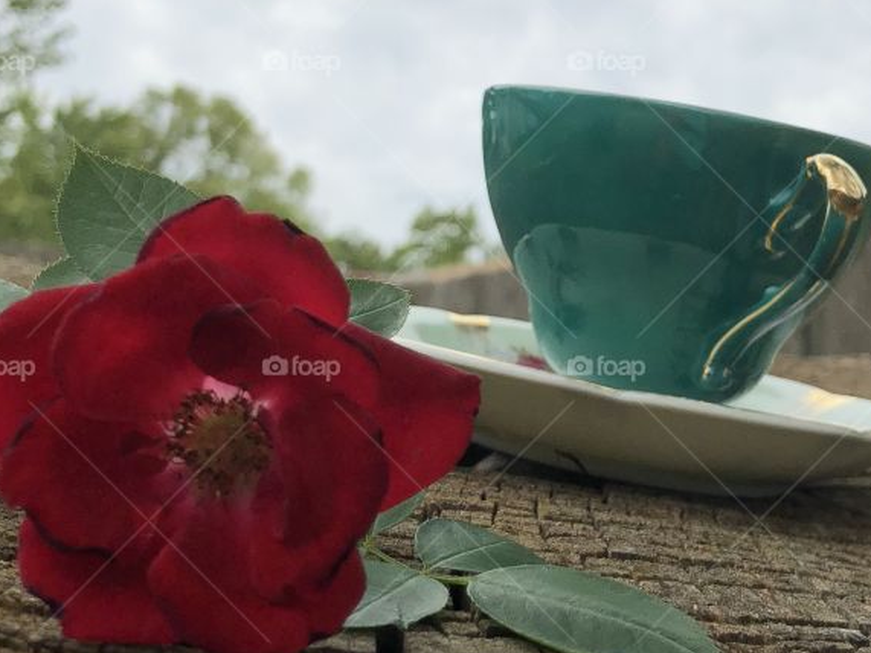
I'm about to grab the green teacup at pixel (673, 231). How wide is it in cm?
Maybe 8.9 centimeters.
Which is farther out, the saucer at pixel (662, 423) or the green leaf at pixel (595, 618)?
The saucer lies farther out.
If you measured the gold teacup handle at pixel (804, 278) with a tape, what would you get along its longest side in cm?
Maybe 6.1 centimeters.
